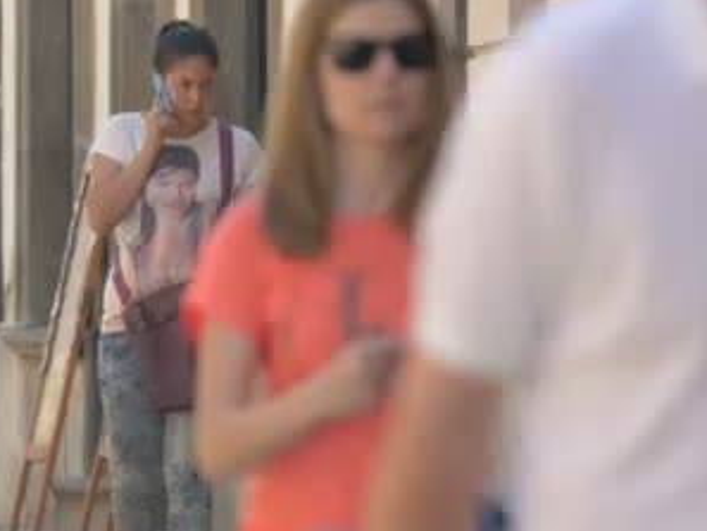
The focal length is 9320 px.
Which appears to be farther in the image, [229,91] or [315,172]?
[229,91]

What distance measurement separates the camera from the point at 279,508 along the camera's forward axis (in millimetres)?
10782

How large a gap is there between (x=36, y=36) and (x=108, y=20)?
309 cm

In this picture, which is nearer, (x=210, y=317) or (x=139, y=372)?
(x=210, y=317)

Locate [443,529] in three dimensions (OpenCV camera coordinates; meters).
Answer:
(0.07, 0.21, 7.37)

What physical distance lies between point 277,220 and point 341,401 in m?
0.54

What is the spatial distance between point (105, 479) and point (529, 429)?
3238 centimetres

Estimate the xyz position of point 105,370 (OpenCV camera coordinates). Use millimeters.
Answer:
(-624, 264, 23518)

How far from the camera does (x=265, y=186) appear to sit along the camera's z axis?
10953mm

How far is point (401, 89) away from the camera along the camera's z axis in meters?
11.1

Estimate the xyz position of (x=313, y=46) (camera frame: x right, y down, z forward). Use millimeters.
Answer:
(-49, -265, 11265)

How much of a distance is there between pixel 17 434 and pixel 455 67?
111ft

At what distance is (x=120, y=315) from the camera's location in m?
23.3

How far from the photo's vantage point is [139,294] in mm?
23173

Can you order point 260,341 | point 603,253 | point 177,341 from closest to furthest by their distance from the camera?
point 603,253, point 260,341, point 177,341

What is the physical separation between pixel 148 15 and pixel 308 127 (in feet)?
103

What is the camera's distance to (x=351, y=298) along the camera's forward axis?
10797 mm

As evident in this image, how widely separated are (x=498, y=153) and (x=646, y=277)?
16cm

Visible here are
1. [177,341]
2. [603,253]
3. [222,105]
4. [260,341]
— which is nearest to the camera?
[603,253]

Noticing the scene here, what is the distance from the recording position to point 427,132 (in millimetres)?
11265

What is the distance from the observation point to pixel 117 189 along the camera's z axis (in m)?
22.9

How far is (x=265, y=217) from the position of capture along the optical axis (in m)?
10.9

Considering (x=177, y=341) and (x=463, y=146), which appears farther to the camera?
(x=177, y=341)
